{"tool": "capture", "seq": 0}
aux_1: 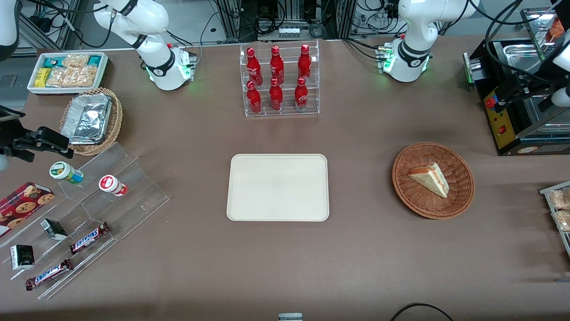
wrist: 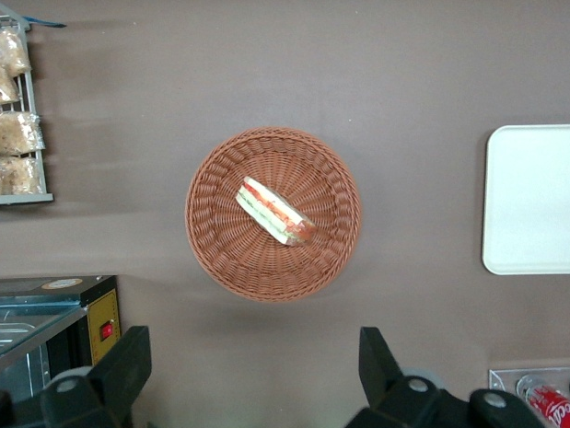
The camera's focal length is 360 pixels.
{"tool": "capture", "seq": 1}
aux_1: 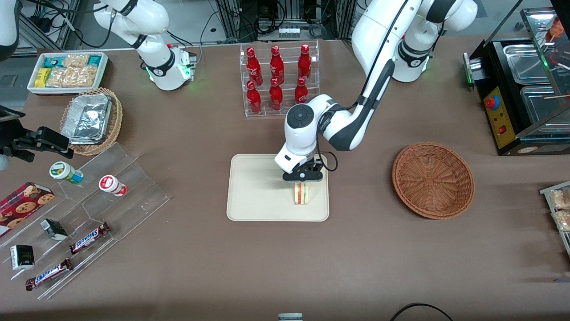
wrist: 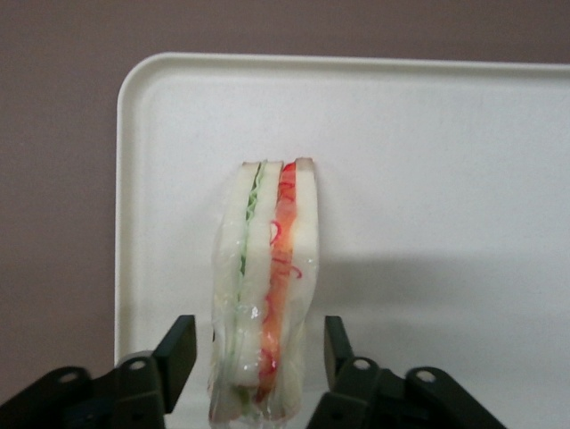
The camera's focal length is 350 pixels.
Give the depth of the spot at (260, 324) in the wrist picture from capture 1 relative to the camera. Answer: roughly 143mm
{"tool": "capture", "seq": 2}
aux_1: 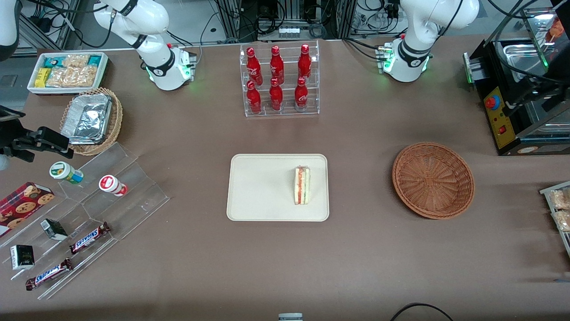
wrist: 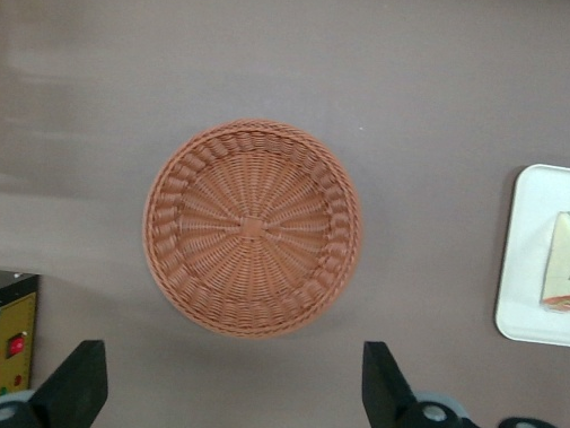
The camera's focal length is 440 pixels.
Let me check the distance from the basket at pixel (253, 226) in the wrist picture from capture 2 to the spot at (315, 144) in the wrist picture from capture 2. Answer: roughly 145mm
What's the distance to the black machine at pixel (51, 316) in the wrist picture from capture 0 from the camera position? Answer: roughly 527mm
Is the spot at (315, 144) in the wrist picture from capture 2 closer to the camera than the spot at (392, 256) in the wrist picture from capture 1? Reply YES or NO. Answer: NO
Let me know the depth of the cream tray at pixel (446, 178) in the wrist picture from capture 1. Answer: roughly 225mm
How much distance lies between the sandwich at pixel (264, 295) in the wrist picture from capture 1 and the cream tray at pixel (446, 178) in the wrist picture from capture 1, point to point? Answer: roughly 149mm
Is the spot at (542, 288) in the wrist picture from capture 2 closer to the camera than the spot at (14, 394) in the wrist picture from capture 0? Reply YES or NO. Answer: NO
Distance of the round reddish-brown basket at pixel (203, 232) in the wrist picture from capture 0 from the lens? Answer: roughly 621mm
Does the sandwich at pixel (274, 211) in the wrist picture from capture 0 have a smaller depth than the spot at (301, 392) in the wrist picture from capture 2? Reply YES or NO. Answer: YES
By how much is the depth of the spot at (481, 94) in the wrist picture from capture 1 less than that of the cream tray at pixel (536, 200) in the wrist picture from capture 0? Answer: 412mm
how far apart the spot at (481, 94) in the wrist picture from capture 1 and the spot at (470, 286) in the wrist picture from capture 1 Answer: roughly 125mm
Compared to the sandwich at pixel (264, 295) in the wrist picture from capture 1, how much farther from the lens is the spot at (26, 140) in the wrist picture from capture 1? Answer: roughly 80mm
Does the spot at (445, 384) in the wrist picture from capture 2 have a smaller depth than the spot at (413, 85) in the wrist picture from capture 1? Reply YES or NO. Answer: NO
